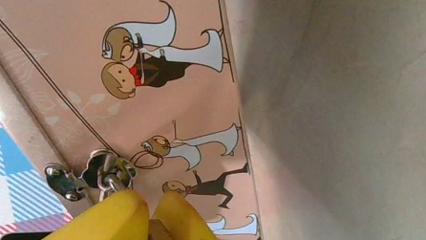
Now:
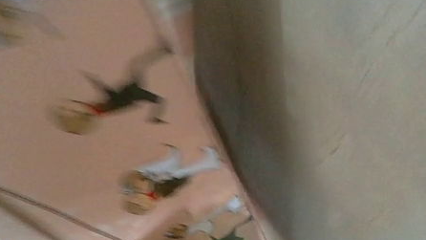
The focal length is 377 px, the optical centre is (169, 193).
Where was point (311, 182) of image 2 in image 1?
[388, 93]
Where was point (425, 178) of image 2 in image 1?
out of view
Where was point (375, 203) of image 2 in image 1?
out of view
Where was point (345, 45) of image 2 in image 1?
out of view
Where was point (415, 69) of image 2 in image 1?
out of view
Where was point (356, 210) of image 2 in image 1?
out of view
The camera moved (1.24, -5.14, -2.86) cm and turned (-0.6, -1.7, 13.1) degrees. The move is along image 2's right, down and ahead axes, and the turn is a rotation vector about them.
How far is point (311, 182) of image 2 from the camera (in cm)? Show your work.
Same point in image 1: (388, 93)
Lens distortion: small
With the camera's turn undone = (388, 93) rotated by (0.6, 1.7, -13.1) degrees = (374, 38)
Parallax in y = 38 - 182 = -144 px
Pixels from centre = 38 - 193 = -155 px
Depth = (focal length · move down - pixels from centre · move ahead) / parallax = (377 · (-5.14) - (-155) · (-2.86)) / (-144) = (-1937.78 - 443.3) / (-144) = -2381.08 / (-144) = 16.5 cm
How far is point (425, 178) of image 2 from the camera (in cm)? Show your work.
Same point in image 1: out of view, so can't triangulate
Estimated depth ≈ 9.4 cm
